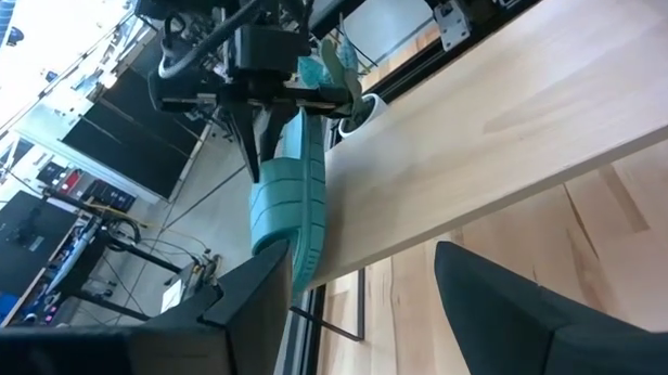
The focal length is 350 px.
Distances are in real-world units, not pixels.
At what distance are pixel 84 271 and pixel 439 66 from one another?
2841mm

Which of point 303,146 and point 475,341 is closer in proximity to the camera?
point 475,341

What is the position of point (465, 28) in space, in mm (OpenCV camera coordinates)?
(236, -284, 631)

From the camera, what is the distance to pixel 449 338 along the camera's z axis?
1.224 ft

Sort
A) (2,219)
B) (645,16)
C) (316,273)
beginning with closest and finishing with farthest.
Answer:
1. (645,16)
2. (316,273)
3. (2,219)

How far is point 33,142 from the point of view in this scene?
413.3cm

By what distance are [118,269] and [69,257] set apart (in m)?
2.17

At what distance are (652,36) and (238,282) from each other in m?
0.31

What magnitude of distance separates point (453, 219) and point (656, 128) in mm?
130

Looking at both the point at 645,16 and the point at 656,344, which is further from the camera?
the point at 645,16

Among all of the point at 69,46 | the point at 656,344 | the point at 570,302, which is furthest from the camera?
the point at 69,46

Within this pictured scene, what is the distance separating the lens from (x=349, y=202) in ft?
1.27

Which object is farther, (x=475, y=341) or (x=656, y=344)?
(x=475, y=341)

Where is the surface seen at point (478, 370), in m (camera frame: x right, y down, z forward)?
(0.034, 0.043, 0.081)

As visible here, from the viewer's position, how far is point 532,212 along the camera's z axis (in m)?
0.38

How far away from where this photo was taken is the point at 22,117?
402.6 centimetres

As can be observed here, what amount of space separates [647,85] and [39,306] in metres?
3.20

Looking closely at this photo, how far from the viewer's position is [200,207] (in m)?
4.13

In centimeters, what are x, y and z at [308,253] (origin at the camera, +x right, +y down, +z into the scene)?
(-2.3, 5.9, 31.5)

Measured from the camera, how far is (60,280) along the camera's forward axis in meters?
2.36

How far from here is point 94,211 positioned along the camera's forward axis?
2.62 metres

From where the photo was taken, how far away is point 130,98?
4.65 meters

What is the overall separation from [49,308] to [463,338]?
313.4 centimetres
